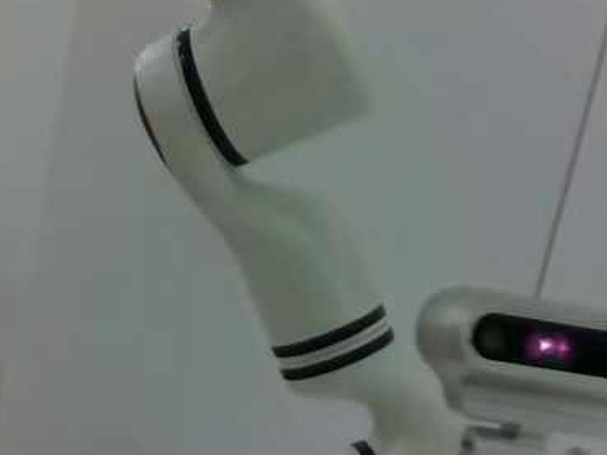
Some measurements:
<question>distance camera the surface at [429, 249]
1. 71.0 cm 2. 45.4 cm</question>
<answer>1</answer>
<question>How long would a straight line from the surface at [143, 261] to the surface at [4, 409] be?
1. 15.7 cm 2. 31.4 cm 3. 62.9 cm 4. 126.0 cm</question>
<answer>1</answer>
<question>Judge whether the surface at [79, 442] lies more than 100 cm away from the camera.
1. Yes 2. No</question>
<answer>2</answer>
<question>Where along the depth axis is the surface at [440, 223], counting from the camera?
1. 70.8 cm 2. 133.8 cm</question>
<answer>1</answer>
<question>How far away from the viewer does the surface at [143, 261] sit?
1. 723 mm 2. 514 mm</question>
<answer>1</answer>
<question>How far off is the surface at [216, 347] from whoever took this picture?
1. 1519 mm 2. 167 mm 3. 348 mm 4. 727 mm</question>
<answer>4</answer>
